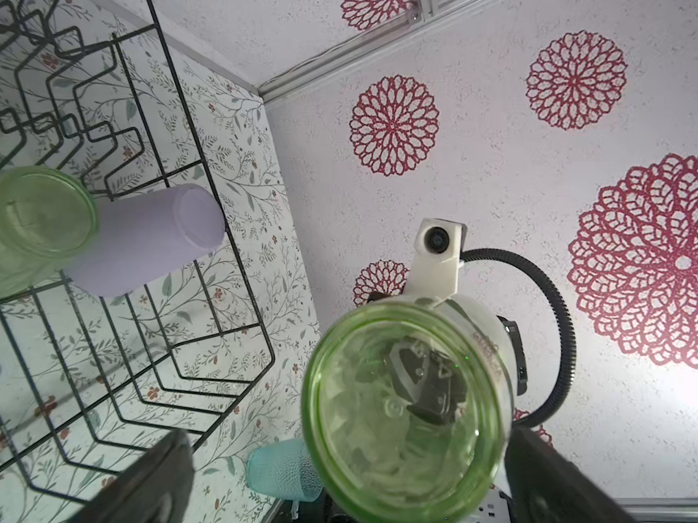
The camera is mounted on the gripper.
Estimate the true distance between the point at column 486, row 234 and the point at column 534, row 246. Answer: 10.0 cm
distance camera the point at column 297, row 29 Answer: 66.9 cm
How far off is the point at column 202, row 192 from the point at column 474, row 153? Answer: 60.2 cm
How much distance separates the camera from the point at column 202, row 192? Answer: 31.6 cm
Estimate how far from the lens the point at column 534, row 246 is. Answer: 70.9 cm
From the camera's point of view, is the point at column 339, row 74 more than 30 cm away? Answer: yes
